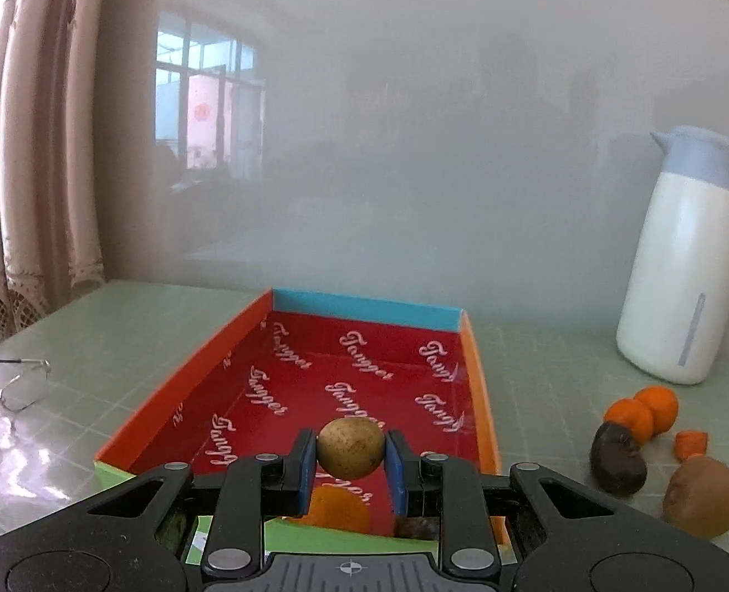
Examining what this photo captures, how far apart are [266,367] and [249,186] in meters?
0.281

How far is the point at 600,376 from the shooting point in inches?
13.93

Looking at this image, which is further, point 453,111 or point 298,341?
point 453,111

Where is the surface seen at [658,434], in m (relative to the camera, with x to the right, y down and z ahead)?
(0.241, 0.104, 0.262)

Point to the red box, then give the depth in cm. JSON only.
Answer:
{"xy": [252, 395], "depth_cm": 29.2}

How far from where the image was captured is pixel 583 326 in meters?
0.472

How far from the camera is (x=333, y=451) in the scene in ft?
0.402

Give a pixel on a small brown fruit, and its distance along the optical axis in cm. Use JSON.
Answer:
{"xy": [350, 448], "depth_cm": 12.2}

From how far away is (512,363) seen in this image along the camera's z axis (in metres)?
0.372

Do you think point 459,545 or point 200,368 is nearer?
point 459,545

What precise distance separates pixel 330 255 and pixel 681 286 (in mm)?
406

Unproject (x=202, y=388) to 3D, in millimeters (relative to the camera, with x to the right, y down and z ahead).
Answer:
(-99, 56, 237)

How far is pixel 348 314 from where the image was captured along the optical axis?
351 millimetres

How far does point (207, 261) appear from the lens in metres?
0.557

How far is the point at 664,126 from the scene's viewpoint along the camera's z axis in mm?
381

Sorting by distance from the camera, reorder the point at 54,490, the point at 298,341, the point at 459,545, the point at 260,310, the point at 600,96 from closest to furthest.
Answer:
the point at 459,545 < the point at 54,490 < the point at 260,310 < the point at 298,341 < the point at 600,96

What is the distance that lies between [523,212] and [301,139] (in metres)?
0.279

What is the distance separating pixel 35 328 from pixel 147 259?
23.1cm

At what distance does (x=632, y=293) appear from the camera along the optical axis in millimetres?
383
